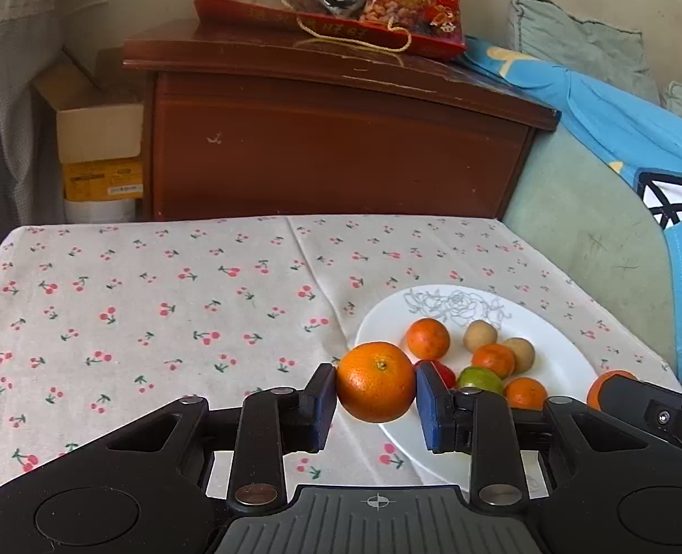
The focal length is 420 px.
Prompt: The spot at <483, 249> and the spot at <65, 36>: distance? Answer in metres. Digits only.
Response: 0.783

Prompt: How much farther away does the spot at <465, 264> sit than the spot at <473, 328>? Answer in metres. Digits only.
Response: 0.118

Prompt: Would the spot at <47, 104> be farther from the viewpoint than the spot at <65, 36>? Reply YES or NO.
Response: NO

Prompt: What is the distance between the camera and the spot at <257, 441>? Answer in metres. Digits only.
Response: 0.079

Prompt: Which is closer to the camera if you compare the spot at <51, 339> and the spot at <483, 249>?
Response: spot at <51, 339>

Prompt: Checking: how far is the spot at <257, 441> from the spot at <51, 339>? Answer in metres. Digits only.
Response: 0.239

Prompt: For the log: distance between the spot at <473, 328> and the spot at <47, 104>? Answer in metres. Digits only.
Response: 0.569

